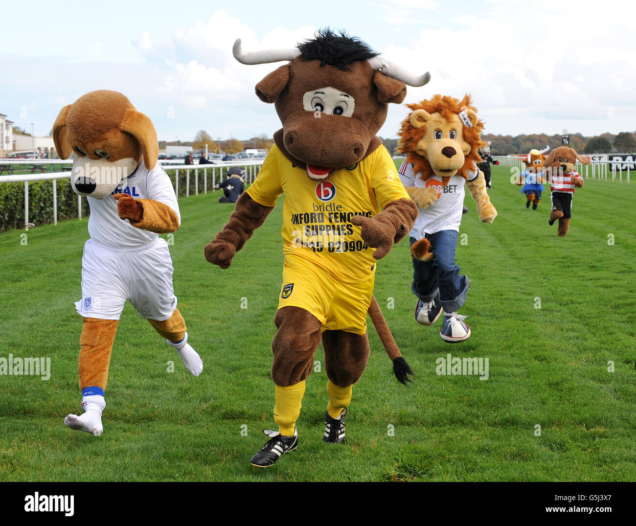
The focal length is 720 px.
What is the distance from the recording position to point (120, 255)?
190 inches

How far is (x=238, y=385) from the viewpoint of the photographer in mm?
5762

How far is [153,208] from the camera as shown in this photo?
436 centimetres

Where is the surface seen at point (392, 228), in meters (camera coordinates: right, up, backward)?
(0.41, 0.19, -3.94)

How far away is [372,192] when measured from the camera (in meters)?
4.38

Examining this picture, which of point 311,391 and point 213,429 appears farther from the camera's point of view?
point 311,391

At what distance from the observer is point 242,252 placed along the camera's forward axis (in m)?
13.4

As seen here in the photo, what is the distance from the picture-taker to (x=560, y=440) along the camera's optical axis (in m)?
4.59

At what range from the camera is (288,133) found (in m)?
4.13

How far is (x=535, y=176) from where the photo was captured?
68.2 feet

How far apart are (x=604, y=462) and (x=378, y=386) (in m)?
1.95

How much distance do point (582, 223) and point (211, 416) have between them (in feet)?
47.4

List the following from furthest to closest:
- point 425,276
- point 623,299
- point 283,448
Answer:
point 623,299, point 425,276, point 283,448

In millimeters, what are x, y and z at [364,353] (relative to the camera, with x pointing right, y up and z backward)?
(293, -568, -4508)

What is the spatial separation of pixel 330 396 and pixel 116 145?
6.91 feet

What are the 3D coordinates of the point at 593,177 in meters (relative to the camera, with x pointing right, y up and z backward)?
(13.93, 4.33, -36.38)

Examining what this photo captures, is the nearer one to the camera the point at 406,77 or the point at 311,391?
the point at 406,77

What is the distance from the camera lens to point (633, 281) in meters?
10.2

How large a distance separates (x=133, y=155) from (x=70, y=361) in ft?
7.88

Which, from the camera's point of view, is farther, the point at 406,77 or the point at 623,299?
the point at 623,299

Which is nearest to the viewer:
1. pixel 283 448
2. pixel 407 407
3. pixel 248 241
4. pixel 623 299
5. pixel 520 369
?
pixel 283 448

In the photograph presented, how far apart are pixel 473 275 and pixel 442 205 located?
441 cm

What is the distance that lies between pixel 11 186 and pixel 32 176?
7.46 ft
